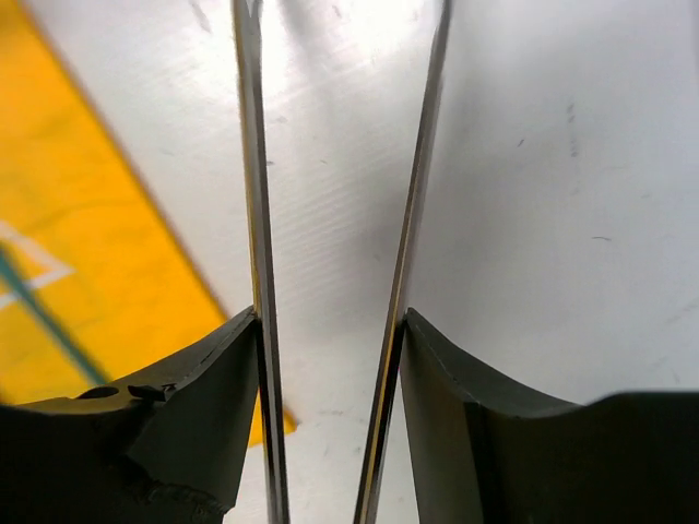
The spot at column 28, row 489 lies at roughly 4.4 centimetres from the camera.
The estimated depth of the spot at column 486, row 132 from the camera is 19.2 centimetres.
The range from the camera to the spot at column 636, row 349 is 23.4 centimetres.
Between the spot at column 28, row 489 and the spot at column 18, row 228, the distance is 24.1 centimetres.
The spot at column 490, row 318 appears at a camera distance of 23.4 centimetres.
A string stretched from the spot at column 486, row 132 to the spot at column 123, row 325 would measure 22.6 centimetres.
